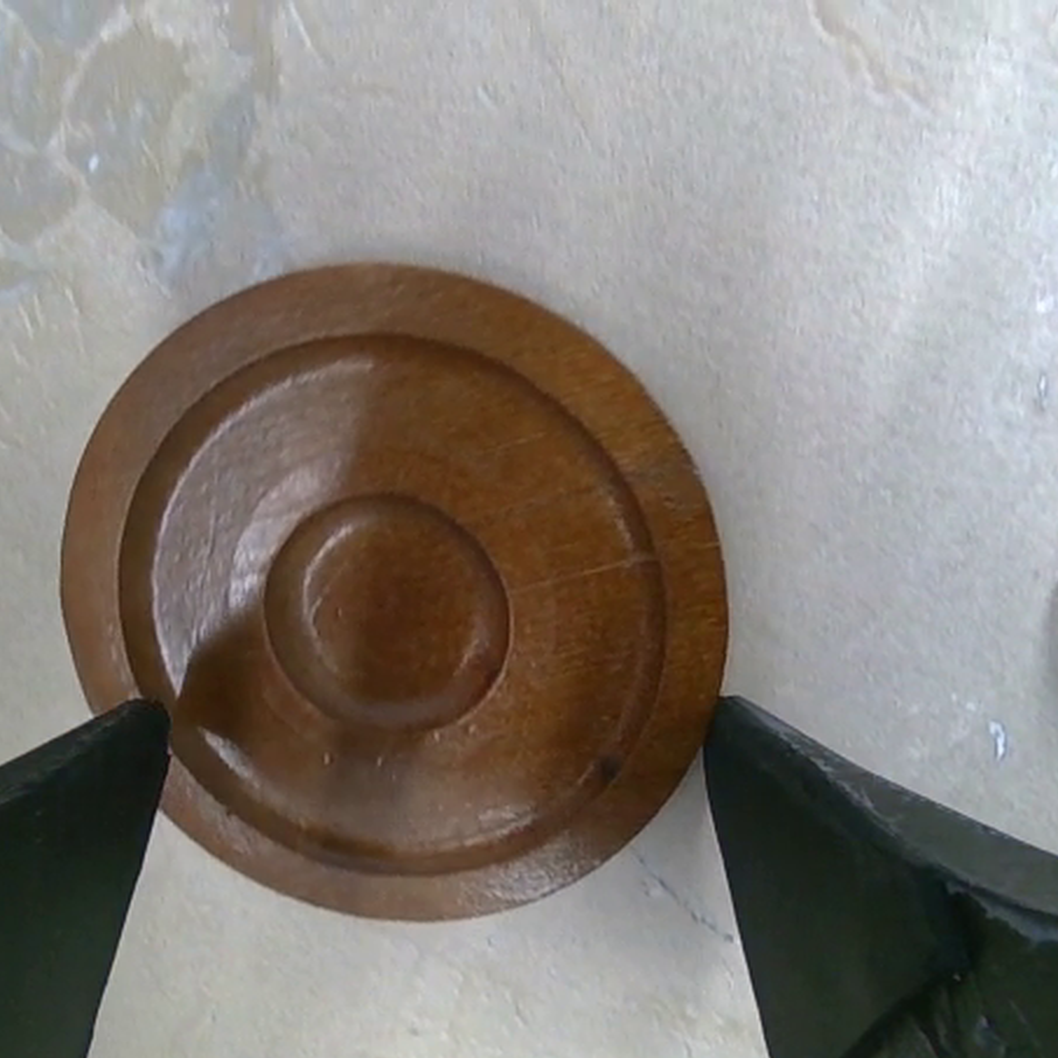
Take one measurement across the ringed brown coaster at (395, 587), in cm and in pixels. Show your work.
Physical size ≈ 11.0 cm
Opposite edges: (205, 313), (591, 867)
Apparent size = √((591 − 205)² + (867 − 313)²) = 675 px
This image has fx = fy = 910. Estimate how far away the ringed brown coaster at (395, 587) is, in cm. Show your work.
Distance from the camera = focal length × physical size ÷ apparent size = 910 × 11.0 ÷ 675 = 14.8 cm
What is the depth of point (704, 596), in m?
0.140
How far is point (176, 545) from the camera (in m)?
0.150
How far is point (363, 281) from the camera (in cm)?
13.6
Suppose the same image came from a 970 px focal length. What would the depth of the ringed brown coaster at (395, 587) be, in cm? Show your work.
Distance from the camera = focal length × physical size ÷ apparent size = 970 × 11.0 ÷ 675 = 15.8 cm
